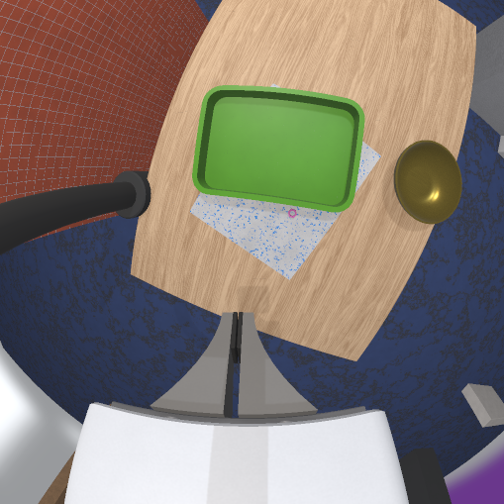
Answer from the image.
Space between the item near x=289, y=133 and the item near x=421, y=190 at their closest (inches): 2 inches
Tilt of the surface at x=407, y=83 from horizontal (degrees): 0 deg
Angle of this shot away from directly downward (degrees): 19 deg
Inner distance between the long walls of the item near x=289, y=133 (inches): 6 inches
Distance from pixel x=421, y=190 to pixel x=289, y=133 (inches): 9 inches
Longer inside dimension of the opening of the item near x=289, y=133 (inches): 9 inches
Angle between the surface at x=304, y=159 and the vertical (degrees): 90 deg
